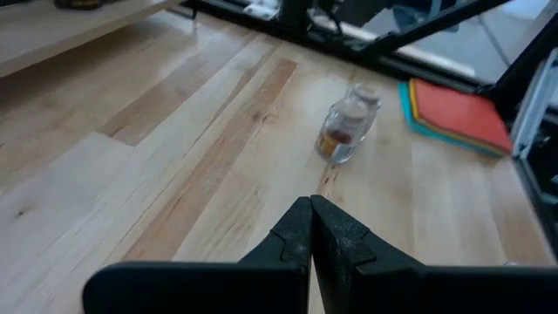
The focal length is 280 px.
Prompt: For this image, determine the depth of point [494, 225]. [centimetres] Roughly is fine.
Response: 28 centimetres

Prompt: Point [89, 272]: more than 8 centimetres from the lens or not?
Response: yes

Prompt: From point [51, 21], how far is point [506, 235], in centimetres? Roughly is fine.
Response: 52 centimetres

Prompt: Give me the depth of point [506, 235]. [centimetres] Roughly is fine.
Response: 28 centimetres

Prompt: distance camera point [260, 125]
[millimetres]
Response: 318 millimetres

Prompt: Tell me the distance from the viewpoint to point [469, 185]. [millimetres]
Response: 320 millimetres

